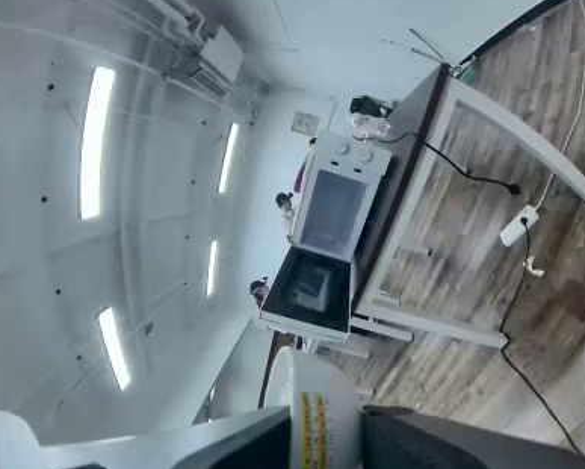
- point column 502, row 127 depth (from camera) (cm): 48.4
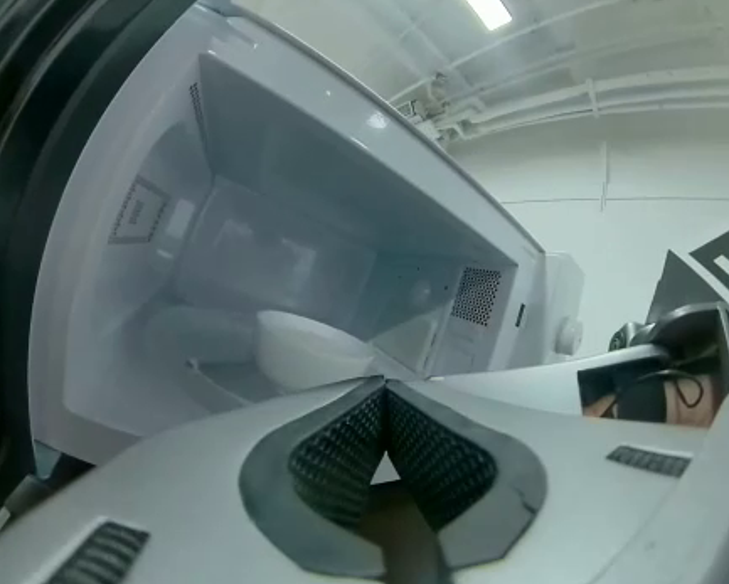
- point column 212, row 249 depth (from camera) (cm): 33.1
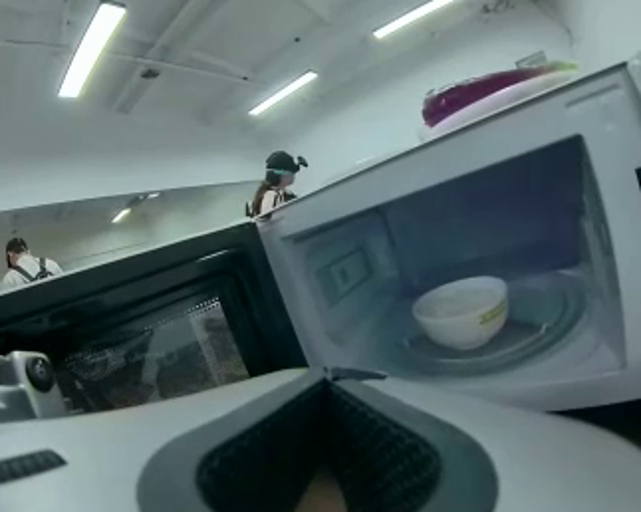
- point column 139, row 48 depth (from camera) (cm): 267.8
